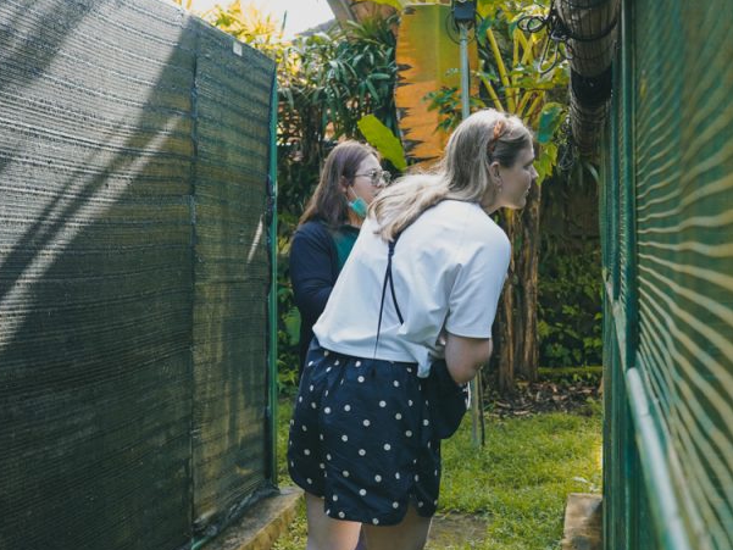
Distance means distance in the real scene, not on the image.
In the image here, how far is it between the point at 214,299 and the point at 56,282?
130cm

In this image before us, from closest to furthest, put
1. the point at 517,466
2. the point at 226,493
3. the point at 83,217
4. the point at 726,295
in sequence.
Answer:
1. the point at 726,295
2. the point at 83,217
3. the point at 226,493
4. the point at 517,466

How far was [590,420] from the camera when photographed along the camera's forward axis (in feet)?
24.0

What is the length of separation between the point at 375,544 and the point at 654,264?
1.50 m

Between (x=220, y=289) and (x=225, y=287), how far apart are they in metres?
0.06

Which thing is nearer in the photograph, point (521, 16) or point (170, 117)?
point (170, 117)

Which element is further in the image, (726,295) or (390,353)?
(390,353)

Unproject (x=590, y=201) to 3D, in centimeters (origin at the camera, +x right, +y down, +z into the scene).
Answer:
(202, -66, 848)

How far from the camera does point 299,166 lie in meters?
9.07

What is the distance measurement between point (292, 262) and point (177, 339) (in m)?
0.60

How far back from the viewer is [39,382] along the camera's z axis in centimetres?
303

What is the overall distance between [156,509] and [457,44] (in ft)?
14.3

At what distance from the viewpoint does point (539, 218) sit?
825cm

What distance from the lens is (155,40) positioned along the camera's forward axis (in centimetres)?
378

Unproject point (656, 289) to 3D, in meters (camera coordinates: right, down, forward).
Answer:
(0.40, 0.02, 1.30)

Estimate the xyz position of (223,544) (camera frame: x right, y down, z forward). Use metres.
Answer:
(-0.64, 1.21, 4.44)

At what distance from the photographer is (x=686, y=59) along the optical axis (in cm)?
89

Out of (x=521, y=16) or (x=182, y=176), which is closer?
(x=182, y=176)

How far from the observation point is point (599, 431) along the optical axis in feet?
23.0

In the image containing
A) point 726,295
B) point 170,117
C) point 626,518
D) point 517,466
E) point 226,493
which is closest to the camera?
point 726,295

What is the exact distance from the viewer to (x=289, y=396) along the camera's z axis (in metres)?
8.48

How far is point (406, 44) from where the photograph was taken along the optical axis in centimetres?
706

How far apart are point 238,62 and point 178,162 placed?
2.95 feet
